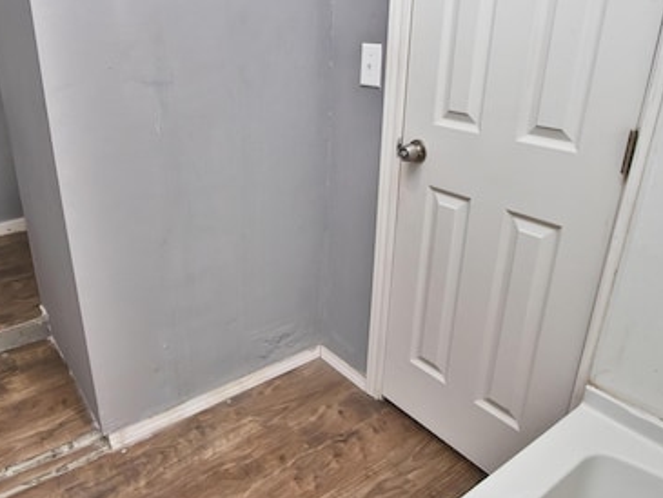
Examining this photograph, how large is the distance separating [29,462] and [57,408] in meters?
0.24

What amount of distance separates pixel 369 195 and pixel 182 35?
77 cm

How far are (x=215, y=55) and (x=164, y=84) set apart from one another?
18 cm

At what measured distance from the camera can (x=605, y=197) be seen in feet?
3.95

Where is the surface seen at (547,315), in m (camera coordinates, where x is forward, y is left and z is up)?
(1.39, -0.52, -0.16)

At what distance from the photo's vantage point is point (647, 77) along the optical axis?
1086 millimetres

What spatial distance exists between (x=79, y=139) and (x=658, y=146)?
1300 mm

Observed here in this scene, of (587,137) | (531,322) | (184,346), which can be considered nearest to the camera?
(587,137)

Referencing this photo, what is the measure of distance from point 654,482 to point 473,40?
103cm

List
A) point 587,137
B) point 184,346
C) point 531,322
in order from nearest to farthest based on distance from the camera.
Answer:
point 587,137
point 531,322
point 184,346

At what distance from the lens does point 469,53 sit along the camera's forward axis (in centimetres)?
135

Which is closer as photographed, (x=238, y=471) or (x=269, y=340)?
(x=238, y=471)

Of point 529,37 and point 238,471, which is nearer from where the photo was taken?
point 529,37

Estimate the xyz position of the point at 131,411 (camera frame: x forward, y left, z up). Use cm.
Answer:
(169, 66, -53)

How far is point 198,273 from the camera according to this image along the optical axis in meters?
1.69

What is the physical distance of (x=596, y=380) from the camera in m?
1.32

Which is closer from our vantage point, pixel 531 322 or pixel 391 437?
pixel 531 322

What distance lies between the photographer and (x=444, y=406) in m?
1.73

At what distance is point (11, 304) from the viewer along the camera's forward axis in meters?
2.35

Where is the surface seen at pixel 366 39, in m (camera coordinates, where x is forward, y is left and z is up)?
(1.61, -0.10, 0.64)

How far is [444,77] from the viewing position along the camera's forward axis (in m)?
1.42

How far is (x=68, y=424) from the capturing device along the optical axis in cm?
172

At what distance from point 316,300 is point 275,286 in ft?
0.76
